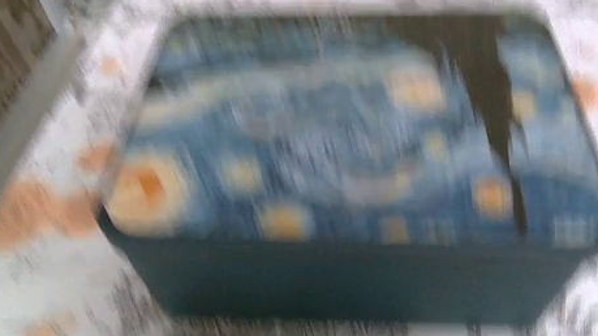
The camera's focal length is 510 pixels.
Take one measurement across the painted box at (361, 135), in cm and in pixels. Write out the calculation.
Actual size ≈ 13.3 cm
Opposite edges: (356, 319), (365, 14)
Apparent size = √((365 - 356)² + (319 - 14)²) = 305 px
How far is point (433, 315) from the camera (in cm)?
20.6
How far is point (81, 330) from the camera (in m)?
0.227
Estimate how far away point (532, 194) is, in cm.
16.5
